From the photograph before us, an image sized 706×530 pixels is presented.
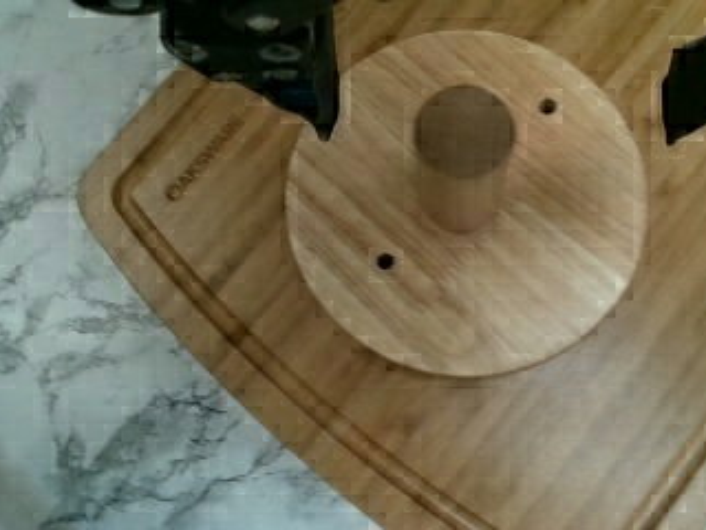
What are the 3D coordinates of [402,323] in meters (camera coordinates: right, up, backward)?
(0.019, -0.023, -0.263)

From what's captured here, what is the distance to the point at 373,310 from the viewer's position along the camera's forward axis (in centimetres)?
26.5

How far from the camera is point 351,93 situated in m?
0.282

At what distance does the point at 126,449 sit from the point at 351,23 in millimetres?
220

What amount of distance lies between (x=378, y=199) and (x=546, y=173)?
0.067 m

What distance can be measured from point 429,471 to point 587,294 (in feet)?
0.309

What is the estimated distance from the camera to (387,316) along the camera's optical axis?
0.264 metres

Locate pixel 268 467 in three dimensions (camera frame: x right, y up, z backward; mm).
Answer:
(-37, -88, -301)

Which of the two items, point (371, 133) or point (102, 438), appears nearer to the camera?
point (371, 133)

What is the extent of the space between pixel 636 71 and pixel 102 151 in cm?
24.4

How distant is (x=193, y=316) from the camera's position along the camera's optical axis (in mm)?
299

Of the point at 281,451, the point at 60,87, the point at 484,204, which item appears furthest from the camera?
the point at 60,87

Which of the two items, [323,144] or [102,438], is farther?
[102,438]

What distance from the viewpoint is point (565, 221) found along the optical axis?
26.2 cm

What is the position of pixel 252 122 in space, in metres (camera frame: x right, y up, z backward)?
(-0.046, 0.065, -0.312)

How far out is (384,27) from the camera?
1.026ft

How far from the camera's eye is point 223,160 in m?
0.310

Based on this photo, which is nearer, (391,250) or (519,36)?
(391,250)

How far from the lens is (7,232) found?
339 millimetres

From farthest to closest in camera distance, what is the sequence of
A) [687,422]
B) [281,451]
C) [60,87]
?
[60,87]
[281,451]
[687,422]

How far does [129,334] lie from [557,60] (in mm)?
225

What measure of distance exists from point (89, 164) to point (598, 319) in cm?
24.9

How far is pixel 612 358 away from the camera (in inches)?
10.78
